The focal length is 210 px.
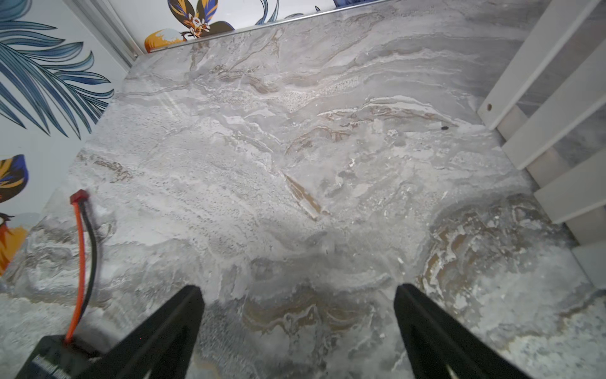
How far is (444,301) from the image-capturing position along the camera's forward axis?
130 millimetres

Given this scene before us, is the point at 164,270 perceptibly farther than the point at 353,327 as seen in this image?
Yes

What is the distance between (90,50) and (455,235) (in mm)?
465

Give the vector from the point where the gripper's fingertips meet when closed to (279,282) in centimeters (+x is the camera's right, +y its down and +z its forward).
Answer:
(-1.4, 2.0, 5.6)

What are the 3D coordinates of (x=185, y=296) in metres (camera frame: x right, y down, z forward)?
(-0.047, 0.046, 0.088)

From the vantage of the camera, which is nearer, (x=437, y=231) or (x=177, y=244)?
(x=437, y=231)

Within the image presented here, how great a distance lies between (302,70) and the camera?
26.8cm

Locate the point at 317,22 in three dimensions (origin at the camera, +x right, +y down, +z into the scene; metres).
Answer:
(0.028, -0.218, 0.319)

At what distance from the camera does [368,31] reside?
0.937 ft

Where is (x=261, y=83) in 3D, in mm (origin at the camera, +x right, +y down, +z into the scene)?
(-47, -112, 269)

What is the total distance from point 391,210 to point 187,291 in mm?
141

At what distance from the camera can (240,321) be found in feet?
0.471

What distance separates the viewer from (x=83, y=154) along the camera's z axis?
270 millimetres

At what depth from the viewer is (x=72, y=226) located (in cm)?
21.0

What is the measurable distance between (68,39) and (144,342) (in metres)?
0.384

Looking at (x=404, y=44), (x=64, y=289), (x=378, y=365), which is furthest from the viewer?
(x=404, y=44)

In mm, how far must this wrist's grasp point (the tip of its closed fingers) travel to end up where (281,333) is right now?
61

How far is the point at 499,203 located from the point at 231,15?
45.2 cm

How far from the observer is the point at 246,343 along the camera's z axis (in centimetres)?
13.7

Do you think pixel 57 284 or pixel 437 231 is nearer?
pixel 437 231

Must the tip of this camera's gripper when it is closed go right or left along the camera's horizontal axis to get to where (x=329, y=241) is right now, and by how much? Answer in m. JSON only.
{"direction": "right", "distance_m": 0.024}

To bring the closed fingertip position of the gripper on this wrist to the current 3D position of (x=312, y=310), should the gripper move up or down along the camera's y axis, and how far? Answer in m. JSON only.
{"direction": "down", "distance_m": 0.031}

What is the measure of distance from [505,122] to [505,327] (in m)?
0.139

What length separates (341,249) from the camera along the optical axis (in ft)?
0.508

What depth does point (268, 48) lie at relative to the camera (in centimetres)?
30.8

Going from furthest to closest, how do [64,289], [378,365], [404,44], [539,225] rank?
1. [404,44]
2. [64,289]
3. [539,225]
4. [378,365]

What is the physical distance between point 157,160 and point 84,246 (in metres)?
0.095
